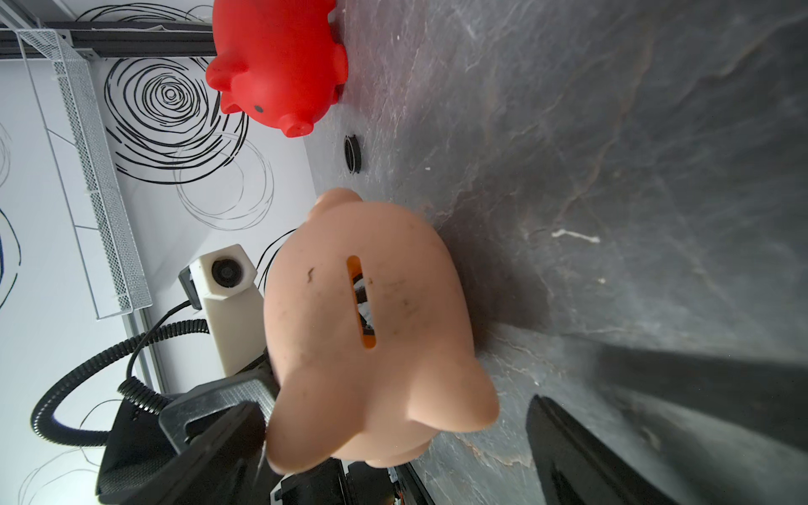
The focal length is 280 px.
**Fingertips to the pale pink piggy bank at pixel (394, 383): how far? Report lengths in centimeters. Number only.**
0.9

